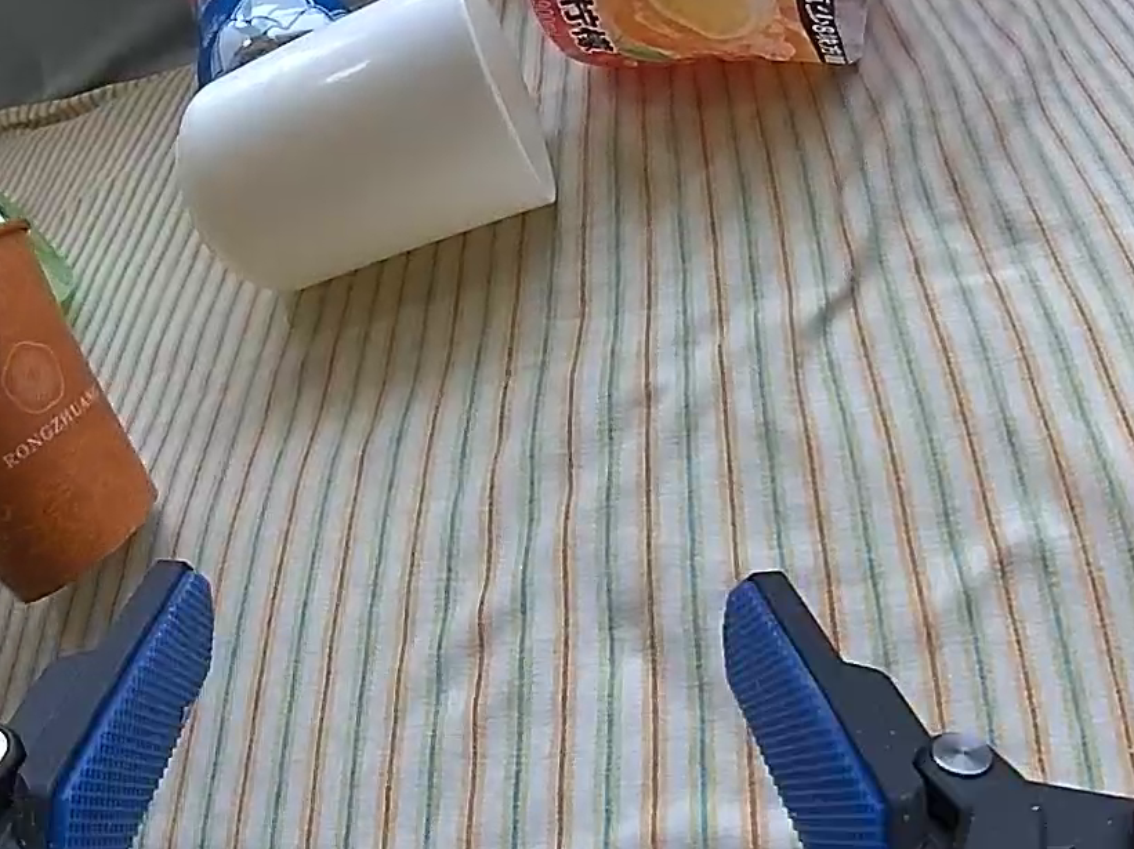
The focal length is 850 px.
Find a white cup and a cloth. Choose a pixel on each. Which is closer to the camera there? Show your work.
White cup: at (375, 137), depth ≈ 21.4 cm
Cloth: at (1020, 337), depth ≈ 16.5 cm
Depths: 16.5 < 21.4
Closer to the camera: cloth
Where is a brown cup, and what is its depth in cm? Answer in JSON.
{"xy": [29, 467], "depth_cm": 18.6}
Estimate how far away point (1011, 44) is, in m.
0.214
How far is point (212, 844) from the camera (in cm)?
16.6
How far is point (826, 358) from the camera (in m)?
0.184
